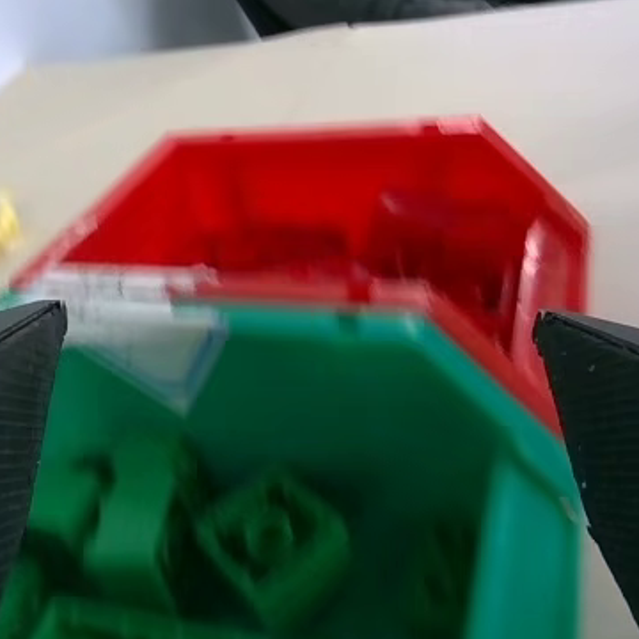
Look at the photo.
Q: Measuring in pixels up from the bottom edge of the photo, is the red block seen at (428, 217) at a greater height than the green block seen at (276, 540)?
A: Yes.
Q: Swinging the camera left or right: which one points it more at the red block seen at (428, 217)?
A: Right.
Q: If this photo were rotated 90 degrees counterclockwise, would the red block seen at (428, 217) be above or below the green block seen at (276, 540)?
A: Above.
Q: In top-left-origin pixel coordinates, is the y of the red block seen at (428, 217) minus the y of the green block seen at (276, 540) negative or positive?
A: Negative.
